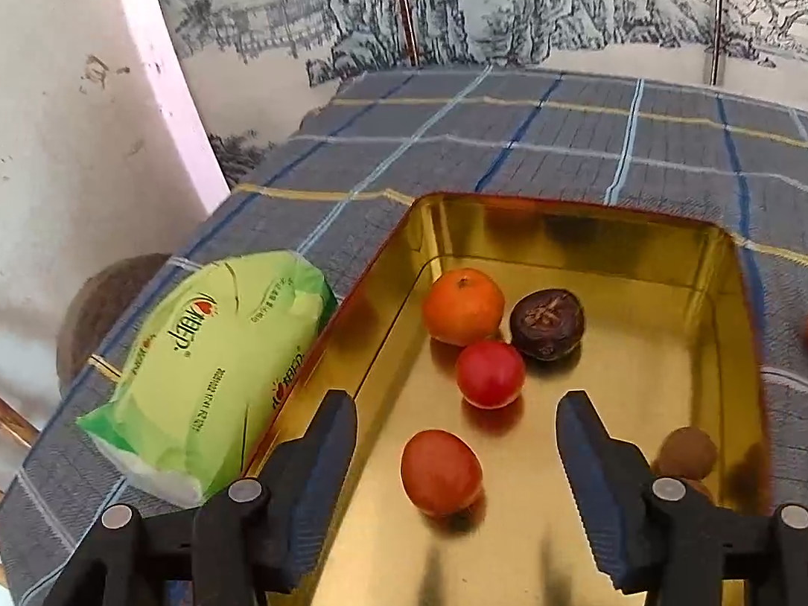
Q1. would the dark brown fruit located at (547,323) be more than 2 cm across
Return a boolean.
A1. True

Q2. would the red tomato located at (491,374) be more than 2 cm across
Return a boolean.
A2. True

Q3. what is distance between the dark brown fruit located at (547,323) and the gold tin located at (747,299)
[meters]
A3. Approx. 0.095 m.

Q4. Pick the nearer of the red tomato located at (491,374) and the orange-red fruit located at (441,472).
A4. The orange-red fruit.

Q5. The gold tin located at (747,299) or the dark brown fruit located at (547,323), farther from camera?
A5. The dark brown fruit.

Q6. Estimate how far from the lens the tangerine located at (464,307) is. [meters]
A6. Approx. 0.216 m.

